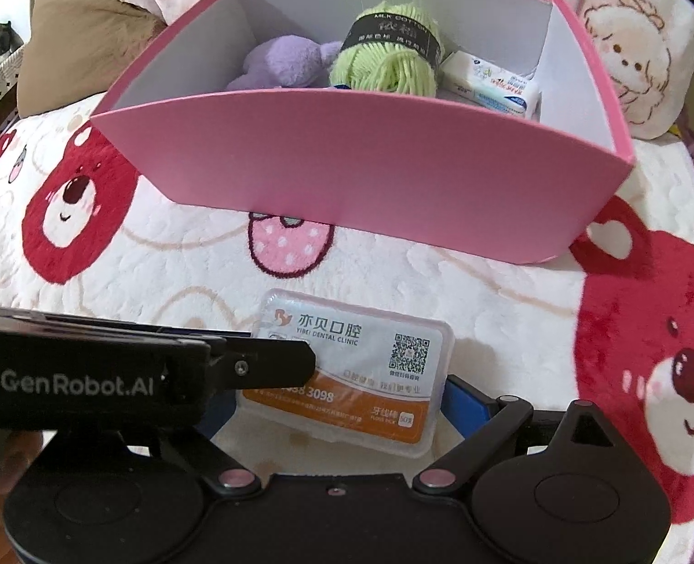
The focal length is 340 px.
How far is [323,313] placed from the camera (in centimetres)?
13.1

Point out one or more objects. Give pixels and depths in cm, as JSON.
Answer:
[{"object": "pink box", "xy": [364, 179], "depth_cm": 15.6}, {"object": "tissue pack", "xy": [491, 85], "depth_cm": 21.5}, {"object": "purple plush", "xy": [286, 62], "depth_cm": 23.2}, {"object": "blanket", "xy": [181, 270], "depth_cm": 21.2}, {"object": "floss pick box", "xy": [348, 373], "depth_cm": 12.3}]

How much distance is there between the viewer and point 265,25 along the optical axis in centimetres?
25.5

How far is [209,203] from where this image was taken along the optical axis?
0.740 feet

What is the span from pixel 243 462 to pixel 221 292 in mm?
102

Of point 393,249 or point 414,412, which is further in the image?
point 393,249

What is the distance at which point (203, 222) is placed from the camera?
22.7cm

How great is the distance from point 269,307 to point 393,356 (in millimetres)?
54

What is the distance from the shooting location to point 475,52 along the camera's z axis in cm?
23.2

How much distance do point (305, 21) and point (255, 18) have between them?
0.164 ft

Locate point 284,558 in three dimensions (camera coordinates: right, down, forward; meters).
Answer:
(-0.009, 0.039, 0.036)

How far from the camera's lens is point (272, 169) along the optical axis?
0.168 m

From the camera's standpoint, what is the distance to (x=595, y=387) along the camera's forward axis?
5.61 inches

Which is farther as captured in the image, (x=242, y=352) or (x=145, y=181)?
(x=145, y=181)

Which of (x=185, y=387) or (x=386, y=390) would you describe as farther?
(x=386, y=390)

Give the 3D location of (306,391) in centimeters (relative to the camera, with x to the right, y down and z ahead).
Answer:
(-1.5, 4.1, 12.3)

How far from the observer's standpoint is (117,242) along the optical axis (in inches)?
9.13

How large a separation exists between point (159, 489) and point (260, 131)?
0.141 m
